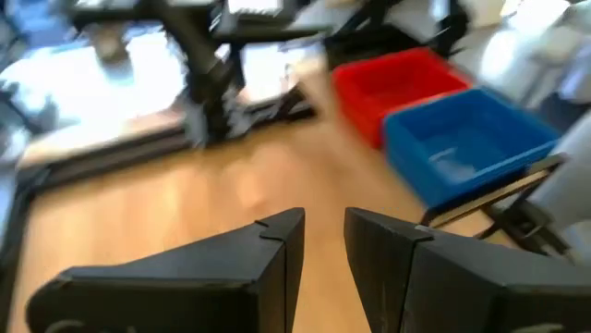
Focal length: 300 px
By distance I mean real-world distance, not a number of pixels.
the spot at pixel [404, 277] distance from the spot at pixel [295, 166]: 567 mm
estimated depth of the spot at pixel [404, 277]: 62 mm
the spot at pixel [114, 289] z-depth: 34 mm
